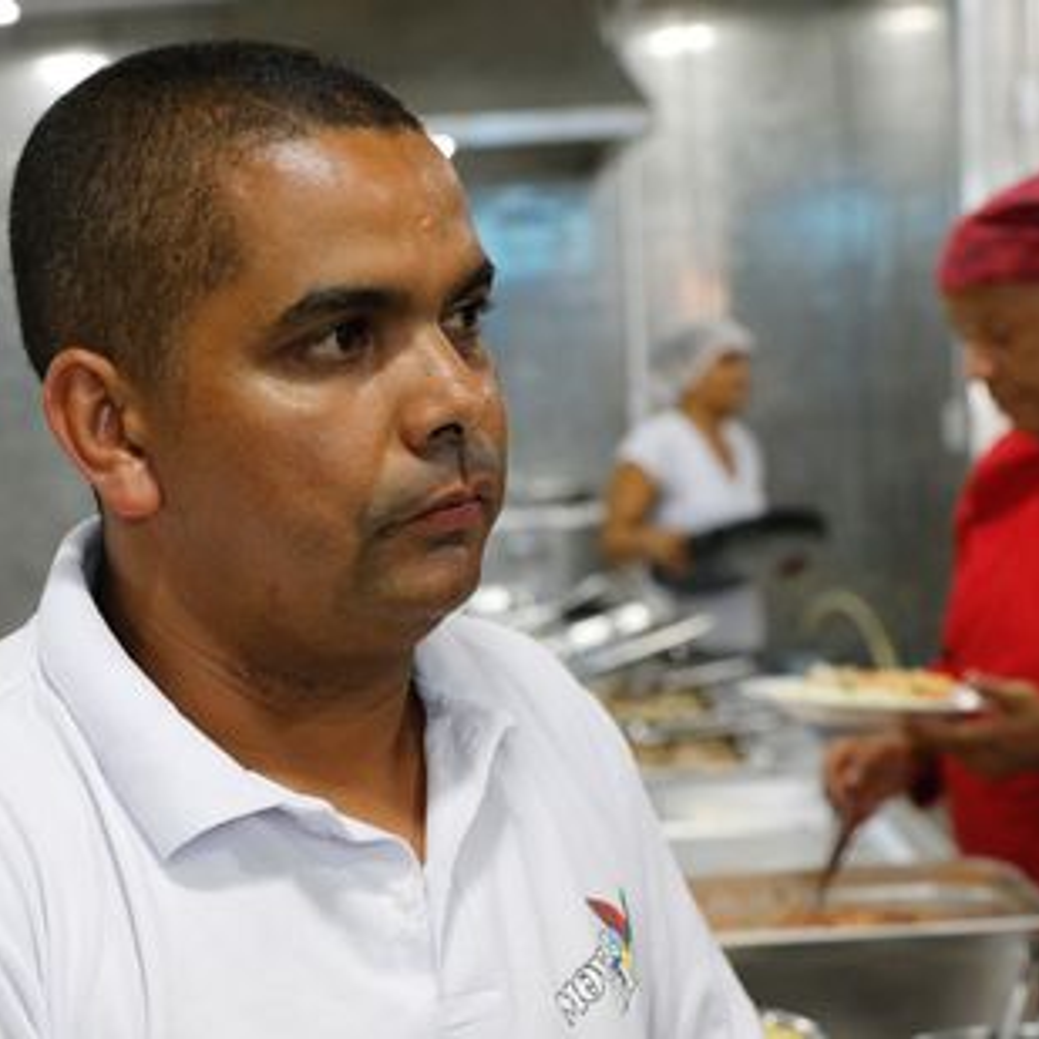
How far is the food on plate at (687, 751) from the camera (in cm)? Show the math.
Opposite edges: (636, 755), (743, 753)
True span ≈ 15.3 cm
Span in the image = √((743 - 636)² + (755 - 753)²) = 107 px
Focal length ≈ 1870 px
Distance = focal length × true span / span in the image = 1870 × 15.3 / 107 = 267.4 cm
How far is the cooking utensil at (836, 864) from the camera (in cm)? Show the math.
Opposite edges: (858, 811), (815, 904)
True span ≈ 10.1 cm
Span in the image = √((858 - 815)² + (904 - 811)²) = 102 px
Distance = focal length × true span / span in the image = 1870 × 10.1 / 102 = 185.2 cm
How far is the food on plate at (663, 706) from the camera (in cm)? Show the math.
Opposite edges: (608, 709), (708, 700)
True span ≈ 15.6 cm
Span in the image = √((708 - 608)² + (709 - 700)²) = 100 px
Distance = focal length × true span / span in the image = 1870 × 15.6 / 100 = 291.7 cm
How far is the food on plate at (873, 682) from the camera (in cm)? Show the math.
Opposite edges: (803, 675), (963, 687)
True span ≈ 18.0 cm
Span in the image = √((963 - 803)² + (687 - 675)²) = 160 px
Distance = focal length × true span / span in the image = 1870 × 18.0 / 160 = 210.4 cm
